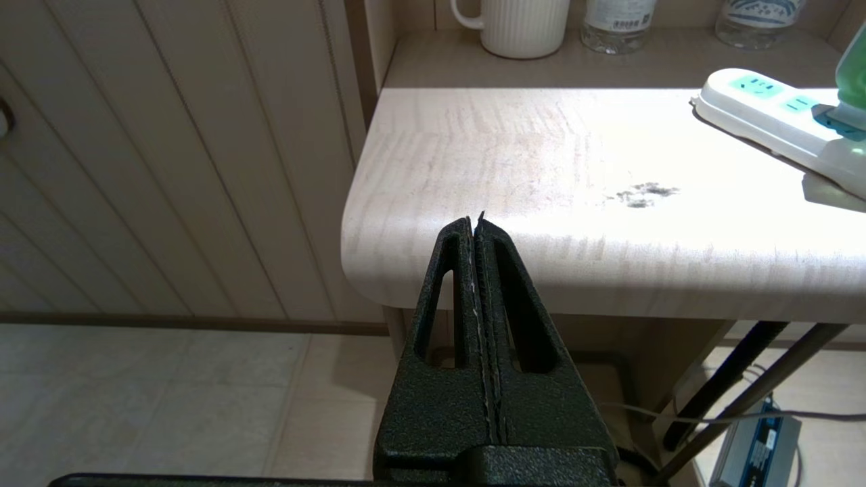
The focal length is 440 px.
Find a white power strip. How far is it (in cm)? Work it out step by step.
Pixel: (756, 107)
Edges: (776, 153), (806, 94)
Apparent size = sqrt((806 - 776)^2 + (153 - 94)^2) = 66 px
True size ≈ 4.8 cm
Distance = focal length * true size / apparent size = 440 * 4.8 / 66 = 32.0 cm
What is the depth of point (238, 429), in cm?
105.7
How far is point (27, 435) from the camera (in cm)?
107.4
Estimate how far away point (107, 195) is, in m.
0.89
